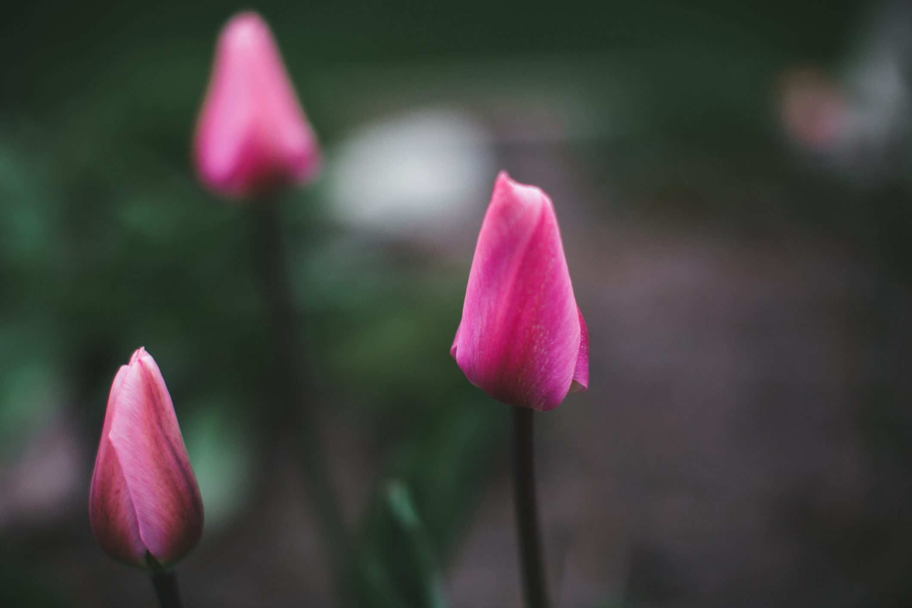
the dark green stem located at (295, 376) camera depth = 30.4 centimeters
